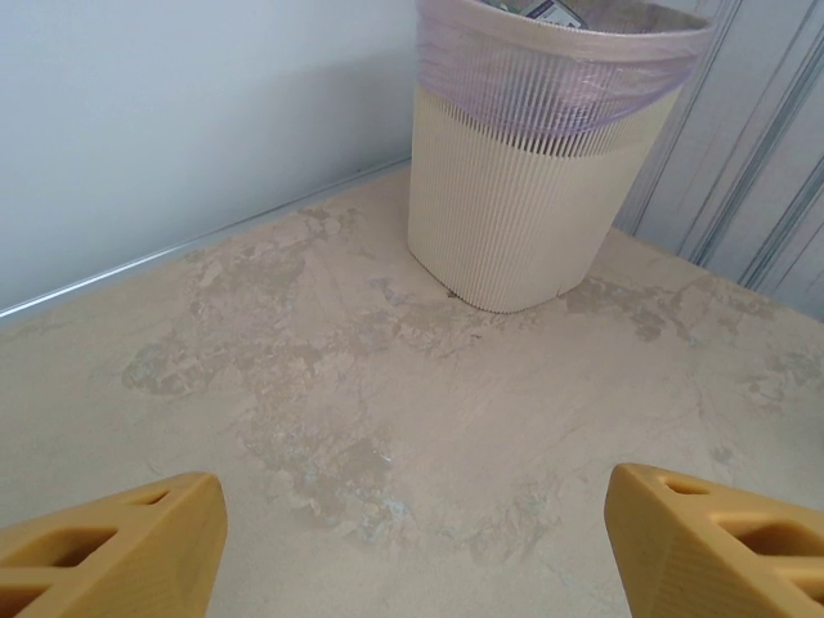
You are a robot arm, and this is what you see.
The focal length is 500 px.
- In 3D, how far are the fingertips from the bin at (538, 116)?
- 15.3in.
